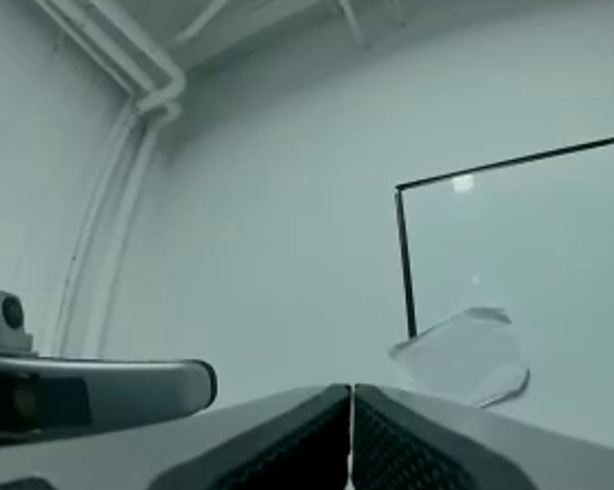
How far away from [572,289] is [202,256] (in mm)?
1694

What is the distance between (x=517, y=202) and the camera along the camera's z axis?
2.558ft

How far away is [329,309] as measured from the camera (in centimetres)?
133.9

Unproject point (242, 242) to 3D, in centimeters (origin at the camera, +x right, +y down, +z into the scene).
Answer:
(-33.1, -1.0, 173.1)

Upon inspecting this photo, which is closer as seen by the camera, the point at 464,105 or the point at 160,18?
the point at 464,105

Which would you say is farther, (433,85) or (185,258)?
(185,258)

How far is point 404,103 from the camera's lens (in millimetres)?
1583

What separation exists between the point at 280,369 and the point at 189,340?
1.874 ft

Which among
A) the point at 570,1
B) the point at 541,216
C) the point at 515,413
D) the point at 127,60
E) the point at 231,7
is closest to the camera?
the point at 515,413

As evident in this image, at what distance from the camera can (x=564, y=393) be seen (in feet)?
1.887

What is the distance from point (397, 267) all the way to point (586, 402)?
0.800 m

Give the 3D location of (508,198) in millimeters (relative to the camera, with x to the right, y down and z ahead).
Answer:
(538, -121, 796)

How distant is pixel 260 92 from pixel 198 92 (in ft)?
2.826

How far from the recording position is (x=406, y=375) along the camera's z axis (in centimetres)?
76.5

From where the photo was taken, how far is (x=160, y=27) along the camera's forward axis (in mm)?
2232

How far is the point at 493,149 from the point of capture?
1.243 meters

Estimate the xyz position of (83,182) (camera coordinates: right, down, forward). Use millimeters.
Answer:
(-1323, -344, 1804)

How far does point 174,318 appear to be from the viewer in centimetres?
176.6

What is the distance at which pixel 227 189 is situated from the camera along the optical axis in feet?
6.514

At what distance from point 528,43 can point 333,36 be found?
1352 millimetres

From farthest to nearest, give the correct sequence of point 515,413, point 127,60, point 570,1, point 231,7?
point 231,7
point 127,60
point 570,1
point 515,413

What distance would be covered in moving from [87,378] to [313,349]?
4.061ft

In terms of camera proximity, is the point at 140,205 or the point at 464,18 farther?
the point at 140,205
